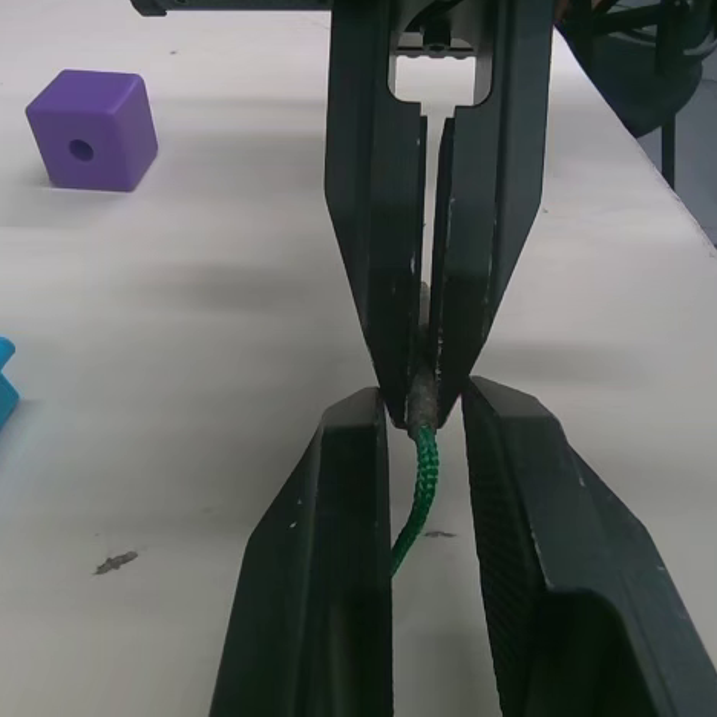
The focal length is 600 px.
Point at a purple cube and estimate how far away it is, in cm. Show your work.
Location: (89, 120)
Endpoints: (32, 130), (153, 130)
Span in the image = 153 - 32 = 121 px
Real span ~ 3.7 cm
Depth = focal length * real span / span in the image = 600 * 3.7 / 121 = 18.3 cm
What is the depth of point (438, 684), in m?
0.083
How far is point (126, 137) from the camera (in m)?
0.184
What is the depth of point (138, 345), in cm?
14.6
